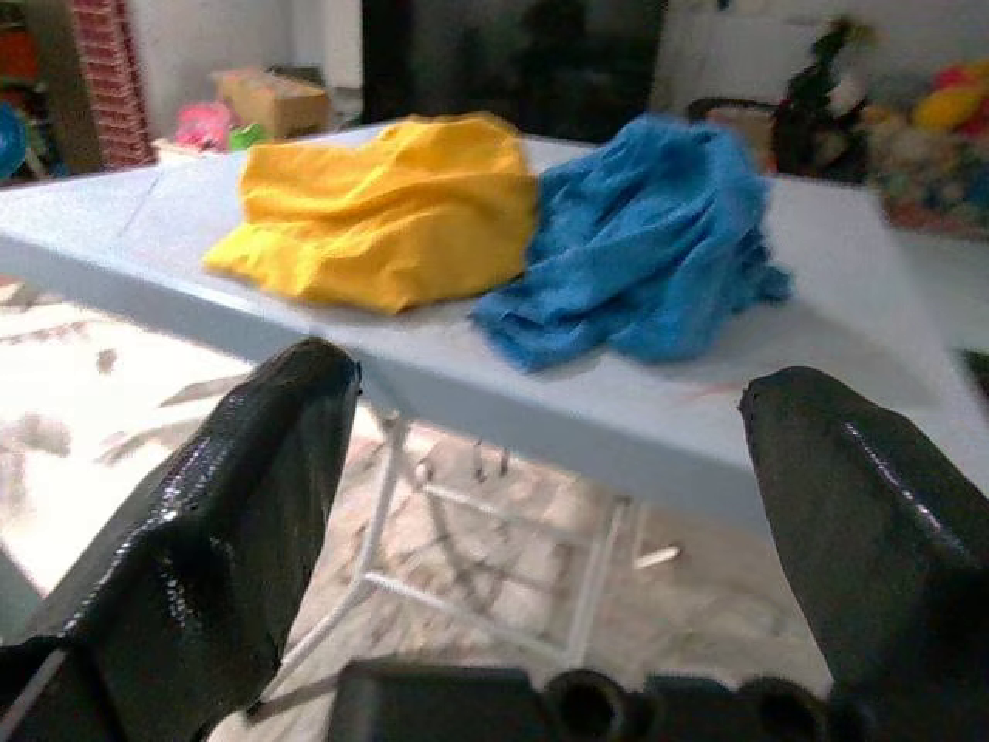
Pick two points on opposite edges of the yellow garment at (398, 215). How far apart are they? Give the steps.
True size ≈ 22.3 cm
Edges: (210, 250), (537, 191)
Apparent size = √((537 - 210)² + (250 - 191)²) = 332 px
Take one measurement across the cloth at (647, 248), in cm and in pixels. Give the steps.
True size ≈ 17.5 cm
Edges: (491, 340), (762, 181)
Apparent size = √((762 - 491)² + (340 - 181)²) = 314 px
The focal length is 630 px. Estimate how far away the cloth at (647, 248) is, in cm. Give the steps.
Distance from the camera = focal length × true size / apparent size = 630 × 17.5 / 314 = 35.1 cm
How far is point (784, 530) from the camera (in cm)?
8.9
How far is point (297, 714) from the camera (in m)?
0.866
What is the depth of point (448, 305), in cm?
38.6
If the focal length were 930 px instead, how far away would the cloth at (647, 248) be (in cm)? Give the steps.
Distance from the camera = focal length × true size / apparent size = 930 × 17.5 / 314 = 51.8 cm
